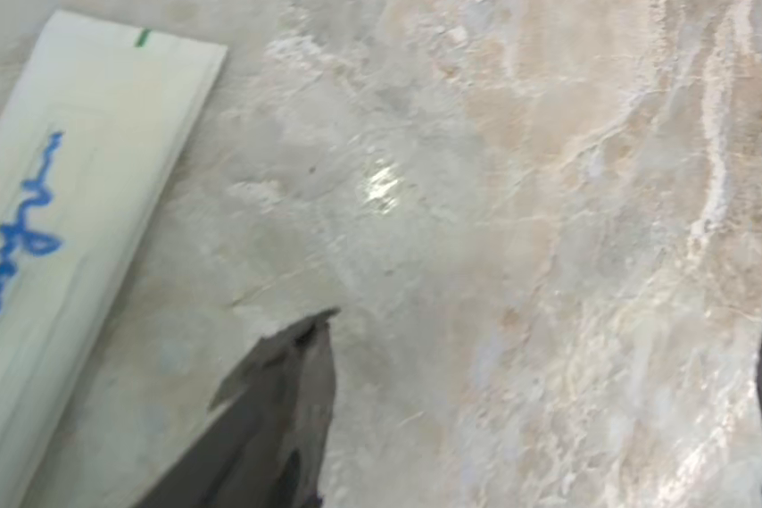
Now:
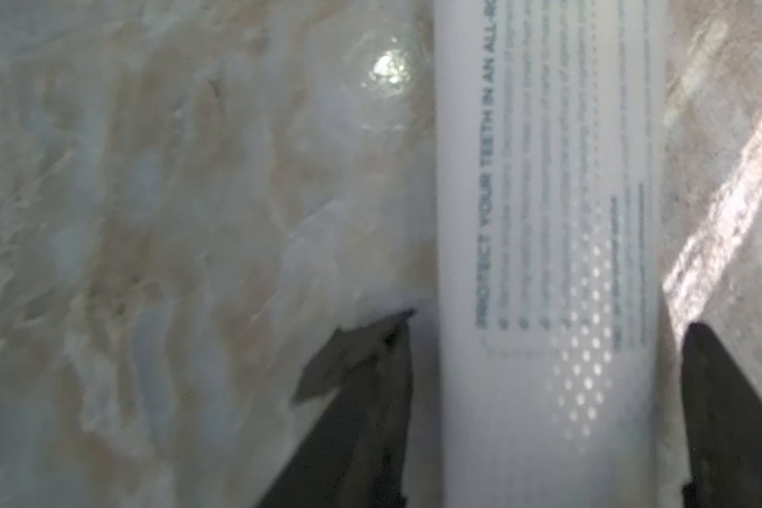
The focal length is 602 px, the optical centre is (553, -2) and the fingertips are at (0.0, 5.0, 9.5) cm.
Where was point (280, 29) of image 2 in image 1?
[740, 337]
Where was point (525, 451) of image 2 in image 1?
out of view
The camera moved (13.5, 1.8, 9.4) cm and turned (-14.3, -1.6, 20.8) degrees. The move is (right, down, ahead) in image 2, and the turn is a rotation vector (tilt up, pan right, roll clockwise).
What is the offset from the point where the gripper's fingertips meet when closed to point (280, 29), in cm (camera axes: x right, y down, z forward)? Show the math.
In image 1: (740, 337)
Lens distortion: small
With the camera's turn undone = (740, 337) rotated by (14.3, 1.6, -20.8) degrees = (816, 84)
Disparity in x = 816 - 280 = 536 px
Pixels from centre = 816 - 553 = 263 px
Depth = (focal length * move right - pixels from centre * move ahead) / disparity = (602 * 13.5 - 263 * 9.4) / 536 = (8127 - 2472.2) / 536 = 5654.8 / 536 = 10.6 cm
Right of the camera = (x - centre x) * depth / focal length = (280 - 553) * 10.6 / 602 = -4.8 cm
Down from the camera = (y - centre y) * depth / focal length = (29 - (-2)) * 10.6 / 602 = 0.5 cm
From the fingertips = (right, down, depth) - fingertips = (-4.8, 0.5, 10.6) - (0.0, 5.0, 9.5) = (-4.8, -4.5, 1.1) cm
If I closed now, would that point be between the fingertips? no
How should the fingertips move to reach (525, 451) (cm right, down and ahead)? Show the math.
In image 1: out of view, so can't triangulate
Estimated depth: about 8.7 cm
Right of the camera: about -0.4 cm
Down from the camera: about 6.1 cm
From the fingertips = (right, down, depth) - fingertips = (-0.4, 6.1, 8.7) - (0.0, 5.0, 9.5) = (-0.4, 1.1, -0.8) cm
If I closed now, would that point be between the fingertips? yes
